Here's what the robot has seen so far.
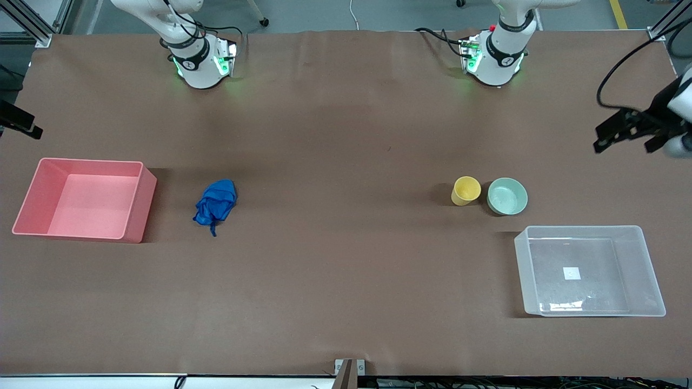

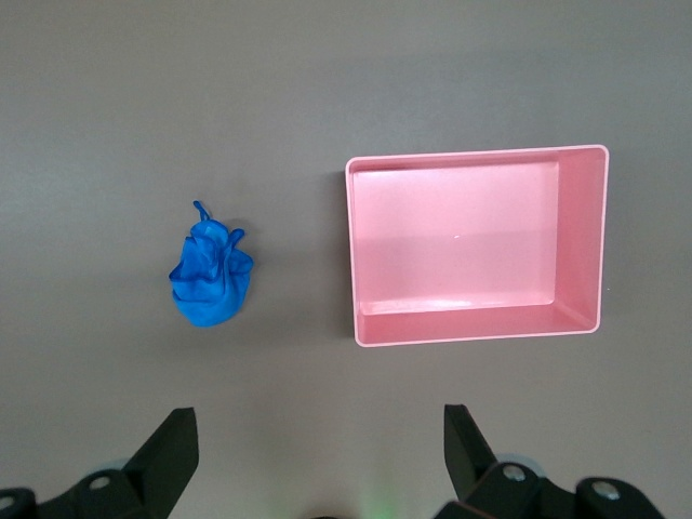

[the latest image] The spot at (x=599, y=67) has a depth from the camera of 57.2 cm.
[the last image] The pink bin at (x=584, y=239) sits 55.9 cm from the camera.
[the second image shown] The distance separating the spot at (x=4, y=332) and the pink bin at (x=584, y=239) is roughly 86.3 cm.
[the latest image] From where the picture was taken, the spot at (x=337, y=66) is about 57.0 cm away.
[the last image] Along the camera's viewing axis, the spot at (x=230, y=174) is 59.8 cm out.
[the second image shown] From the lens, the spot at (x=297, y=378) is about 65.8 cm away.
